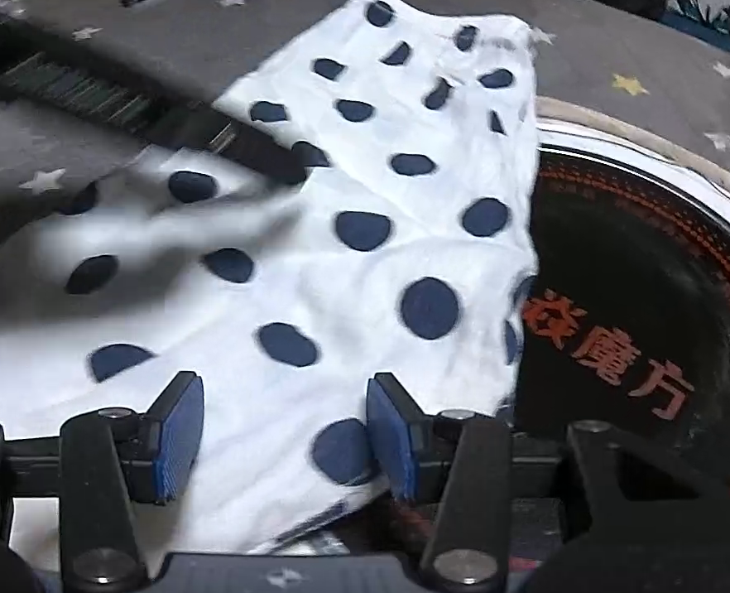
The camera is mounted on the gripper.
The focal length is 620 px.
Which is nearest the camera out of the point at [490, 8] and the point at [326, 532]? The point at [326, 532].
Which is nearest the camera out of the point at [249, 441] and the point at [51, 316]? The point at [249, 441].
Which is nearest the camera out of the point at [513, 257] and the point at [98, 209]? The point at [513, 257].
